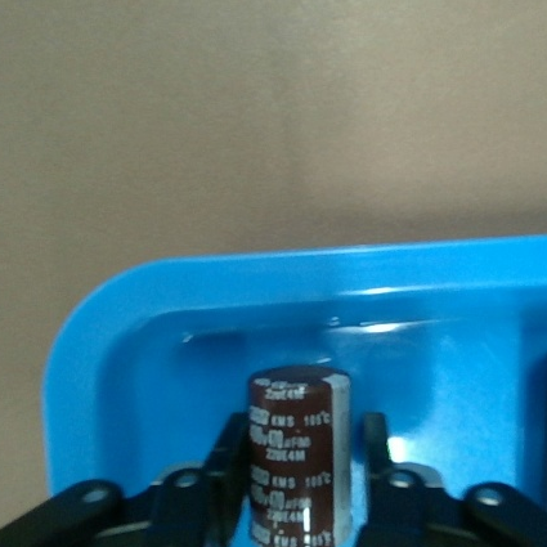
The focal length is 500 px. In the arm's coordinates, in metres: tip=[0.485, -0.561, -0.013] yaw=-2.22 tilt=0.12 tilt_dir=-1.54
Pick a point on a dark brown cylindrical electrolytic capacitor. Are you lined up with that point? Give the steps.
Dark brown cylindrical electrolytic capacitor: pixel (300, 403)
Where the gripper would land: (306, 459)
Error right in the image ~ -0.002 m
Error up in the image ~ 0.029 m
Image right, in the arm's axes = (cos(yaw), sin(yaw)) = (cos(-2.22), sin(-2.22)) = (-0.605, -0.797)
Image up, in the arm's axes = (-sin(yaw), cos(yaw)) = (0.797, -0.605)
Move = error right * image right + error up * image up = -0.002 * (-0.605, -0.797) + 0.029 * (0.797, -0.605) = (0.024, -0.016) m
New position = tip + move = (0.485, -0.561) + (0.024, -0.016) = (0.509, -0.577) m
Length of the move = sqrt(0.024**2 + (-0.016)**2) = 0.029 m
Lined up (within 0.02 m)? 0.029 >= 0.02, so no
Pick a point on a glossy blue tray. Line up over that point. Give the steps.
Glossy blue tray: pixel (443, 330)
Where the gripper would land: (306, 459)
Error right in the image ~ 0.045 m
Error up in the image ~ 0.043 m
Image right, in the arm's axes = (cos(yaw), sin(yaw)) = (cos(-2.22), sin(-2.22)) = (-0.605, -0.797)
Image up, in the arm's axes = (-sin(yaw), cos(yaw)) = (0.797, -0.605)
Move = error right * image right + error up * image up = 0.045 * (-0.605, -0.797) + 0.043 * (0.797, -0.605) = (0.007, -0.062) m
New position = tip + move = (0.485, -0.561) + (0.007, -0.062) = (0.492, -0.623) m
Length of the move = sqrt(0.007**2 + (-0.062)**2) = 0.062 m
Lined up to begin with (within 0.02 m)? 0.062 >= 0.02, so no
